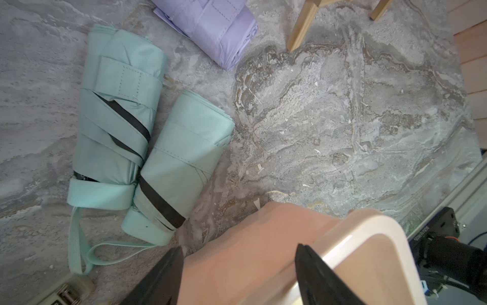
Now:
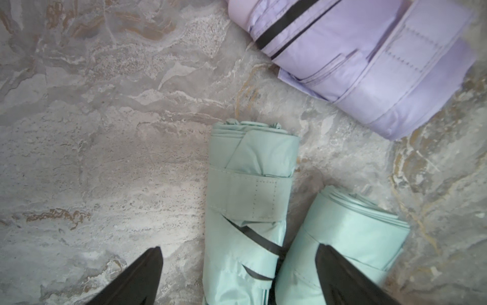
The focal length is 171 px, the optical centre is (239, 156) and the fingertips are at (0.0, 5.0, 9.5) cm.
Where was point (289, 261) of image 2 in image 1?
[155, 144]
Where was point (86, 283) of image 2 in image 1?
out of view
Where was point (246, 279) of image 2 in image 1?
[113, 149]
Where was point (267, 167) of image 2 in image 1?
[134, 61]
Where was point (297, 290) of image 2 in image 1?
[156, 157]
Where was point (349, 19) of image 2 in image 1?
out of view
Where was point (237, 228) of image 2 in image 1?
[105, 102]
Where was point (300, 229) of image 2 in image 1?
[166, 122]
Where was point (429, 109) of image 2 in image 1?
[235, 45]
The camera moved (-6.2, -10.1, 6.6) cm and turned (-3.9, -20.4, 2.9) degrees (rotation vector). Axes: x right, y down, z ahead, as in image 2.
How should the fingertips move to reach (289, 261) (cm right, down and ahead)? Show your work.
In image 1: (155, 144)
Lens distortion: small
Corrected for the turn = (155, 144) rotated by (3.9, 20.4, -2.9) degrees = (221, 136)
Disparity in y = 136 − 261 = -125 px
Pixels from centre = 136 − 156 = -20 px
Depth = (focal length × move down − pixels from centre × move ahead) / disparity = (171 × (-10.1) − (-20) × 6.6) / (-125) = (-1727.1 − (-132)) / (-125) = -1595.1 / (-125) = 12.8 cm
Right of the camera ≈ 3.8 cm
Down from the camera ≈ 7.4 cm
From the fingertips = (right, down, depth) − fingertips = (3.8, 7.4, 12.8) − (0.0, 5.0, 9.5) = (3.8, 2.4, 3.3) cm
Is that point where the fingertips would close? no
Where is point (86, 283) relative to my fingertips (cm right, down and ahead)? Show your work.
In image 1: out of view, so can't triangulate
Depth by eye ≈ 17.5 cm
Right of the camera ≈ -15.7 cm
Down from the camera ≈ 12.3 cm
From the fingertips = (right, down, depth) − fingertips = (-15.7, 12.3, 17.5) − (0.0, 5.0, 9.5) = (-15.7, 7.3, 8.0) cm
Is that point where the fingertips would close? no
